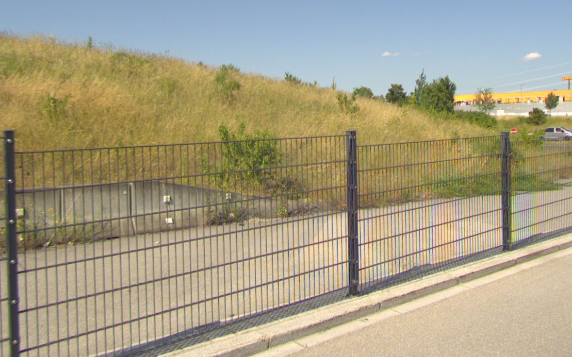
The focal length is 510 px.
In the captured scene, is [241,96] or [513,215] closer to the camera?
[513,215]

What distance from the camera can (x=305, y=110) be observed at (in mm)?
21171

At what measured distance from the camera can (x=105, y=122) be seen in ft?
45.8

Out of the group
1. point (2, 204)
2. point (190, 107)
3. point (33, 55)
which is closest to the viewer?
point (2, 204)

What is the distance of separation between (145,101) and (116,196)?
360 inches

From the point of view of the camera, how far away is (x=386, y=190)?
36.5 feet

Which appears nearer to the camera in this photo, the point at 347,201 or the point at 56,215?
the point at 56,215

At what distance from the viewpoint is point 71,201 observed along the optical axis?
7460 mm

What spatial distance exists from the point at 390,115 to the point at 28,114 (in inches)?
624

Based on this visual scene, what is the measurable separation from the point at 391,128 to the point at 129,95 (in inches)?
437

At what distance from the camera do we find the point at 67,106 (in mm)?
14295

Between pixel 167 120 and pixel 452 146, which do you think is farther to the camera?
pixel 452 146

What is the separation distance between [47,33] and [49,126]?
14.8 meters

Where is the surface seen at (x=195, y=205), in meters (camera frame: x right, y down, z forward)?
(-1.51, 0.42, 8.77)

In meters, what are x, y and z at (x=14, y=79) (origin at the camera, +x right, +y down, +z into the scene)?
(-8.47, -3.00, 16.03)

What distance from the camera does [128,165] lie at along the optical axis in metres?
12.3

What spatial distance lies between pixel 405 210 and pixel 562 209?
291 cm

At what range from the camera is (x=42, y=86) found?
14.6 m

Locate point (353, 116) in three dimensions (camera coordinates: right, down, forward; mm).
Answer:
(3130, -2770, 23583)

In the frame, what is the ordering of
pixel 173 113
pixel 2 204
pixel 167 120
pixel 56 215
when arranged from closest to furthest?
pixel 2 204, pixel 56 215, pixel 167 120, pixel 173 113

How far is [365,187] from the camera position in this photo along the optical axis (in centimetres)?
1090

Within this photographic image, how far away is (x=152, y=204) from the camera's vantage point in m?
8.29

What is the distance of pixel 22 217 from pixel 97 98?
7875mm
